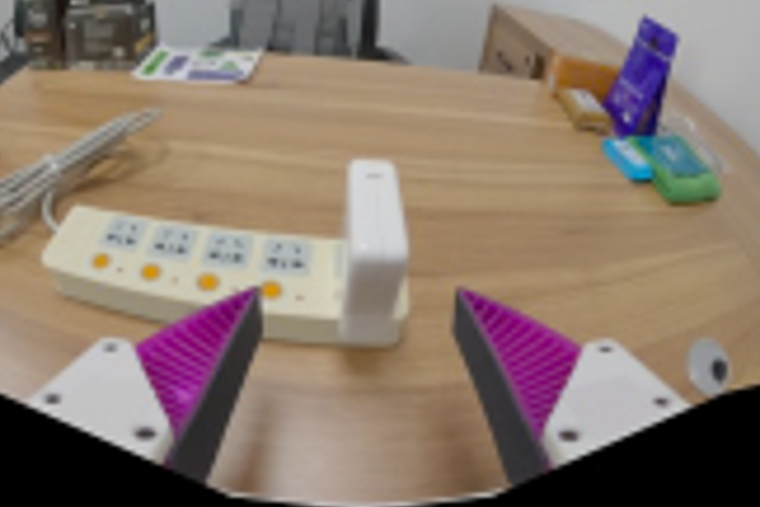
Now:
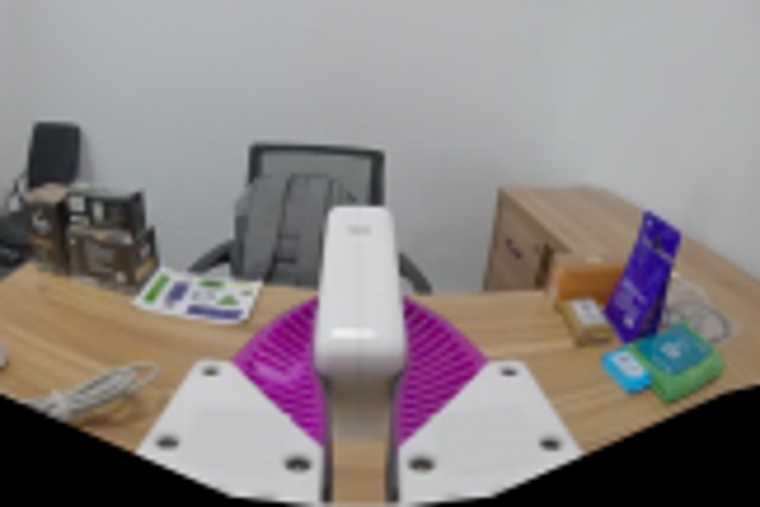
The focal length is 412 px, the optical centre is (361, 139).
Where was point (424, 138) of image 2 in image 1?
out of view
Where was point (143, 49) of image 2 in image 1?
out of view
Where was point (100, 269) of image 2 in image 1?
[98, 49]
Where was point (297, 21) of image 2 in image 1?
out of view
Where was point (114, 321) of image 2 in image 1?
[112, 93]
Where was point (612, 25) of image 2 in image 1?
out of view
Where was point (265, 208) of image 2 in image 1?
[260, 1]
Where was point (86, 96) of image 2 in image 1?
out of view
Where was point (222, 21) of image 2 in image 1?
out of view
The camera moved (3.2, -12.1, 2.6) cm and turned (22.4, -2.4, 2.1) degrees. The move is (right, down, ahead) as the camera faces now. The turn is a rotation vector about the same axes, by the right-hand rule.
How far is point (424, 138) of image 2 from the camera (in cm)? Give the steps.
Same point in image 1: out of view, so can't triangulate
Estimated depth ≈ 171.5 cm
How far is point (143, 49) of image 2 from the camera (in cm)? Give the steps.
Same point in image 1: out of view, so can't triangulate
Estimated depth ≈ 161.9 cm
